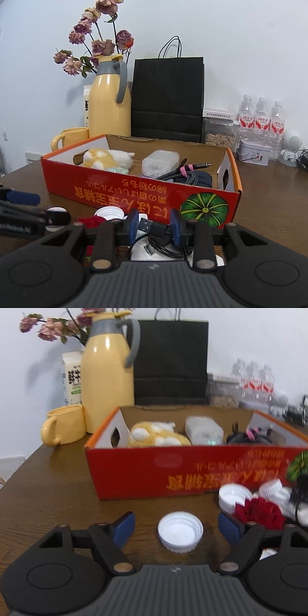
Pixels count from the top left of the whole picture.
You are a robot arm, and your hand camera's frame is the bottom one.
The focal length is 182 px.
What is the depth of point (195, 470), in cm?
20.0
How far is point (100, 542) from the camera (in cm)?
7.6
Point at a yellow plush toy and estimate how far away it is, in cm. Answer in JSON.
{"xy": [154, 435], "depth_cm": 25.3}
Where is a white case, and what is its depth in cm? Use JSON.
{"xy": [202, 429], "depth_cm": 33.6}
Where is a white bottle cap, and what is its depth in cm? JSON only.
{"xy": [180, 535], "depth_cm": 15.6}
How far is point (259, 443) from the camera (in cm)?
28.9
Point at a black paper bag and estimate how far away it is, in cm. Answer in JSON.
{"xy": [171, 361], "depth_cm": 47.8}
